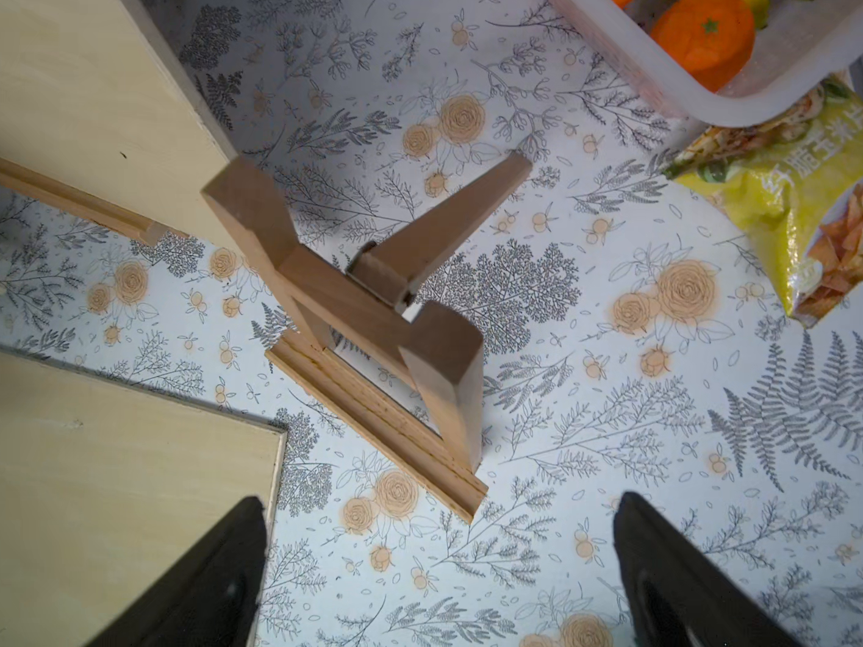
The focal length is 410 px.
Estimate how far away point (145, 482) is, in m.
0.39
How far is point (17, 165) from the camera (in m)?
0.38
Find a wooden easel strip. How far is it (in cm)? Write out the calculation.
Location: (334, 383)
Edges: (280, 338), (481, 502)
Span in pixels = √((481 - 280)² + (502 - 338)²) = 259 px
Actual span ≈ 18.6 cm
Depth = focal length · actual span / span in pixels = 410 · 18.6 / 259 = 29.4 cm
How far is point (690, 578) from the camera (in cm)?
7.2
